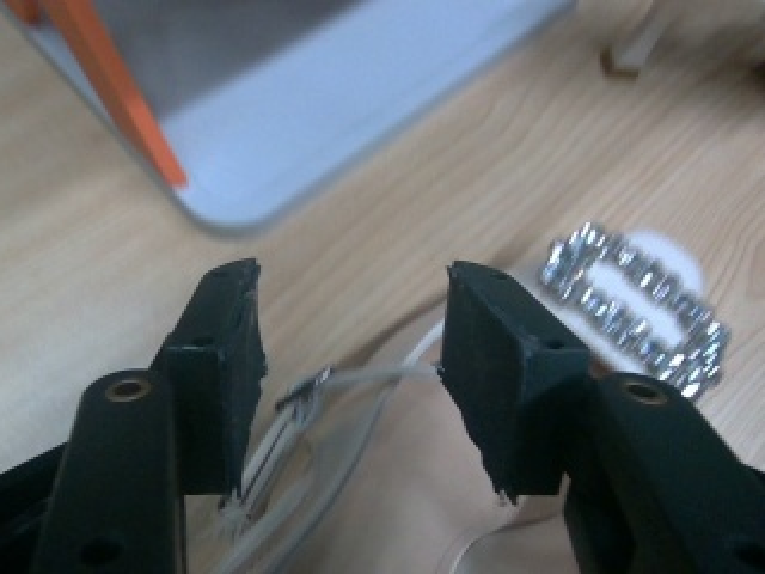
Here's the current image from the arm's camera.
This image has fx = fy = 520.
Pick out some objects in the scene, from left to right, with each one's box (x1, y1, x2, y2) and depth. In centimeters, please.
1. orange plastic frame: [5, 0, 186, 189]; 15.9 cm
2. white cable: [213, 318, 445, 574]; 16.1 cm
3. silver beaded bracelet: [538, 222, 729, 399]; 15.6 cm
4. beige wooden object: [602, 0, 677, 77]; 24.1 cm

